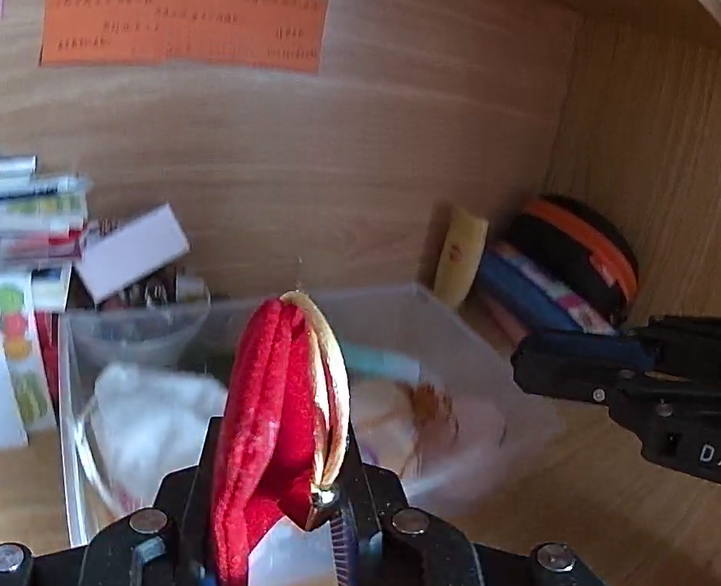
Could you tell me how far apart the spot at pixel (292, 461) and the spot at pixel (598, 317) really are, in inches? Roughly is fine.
17
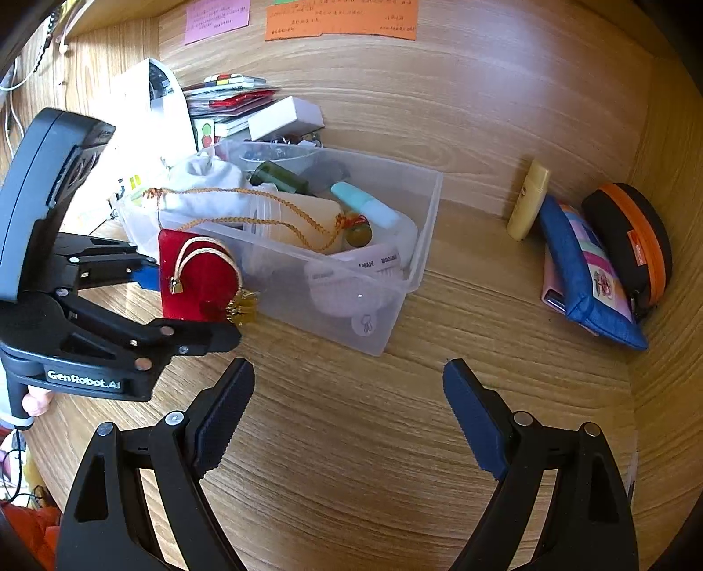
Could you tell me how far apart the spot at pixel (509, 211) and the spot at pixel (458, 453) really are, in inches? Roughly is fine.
12
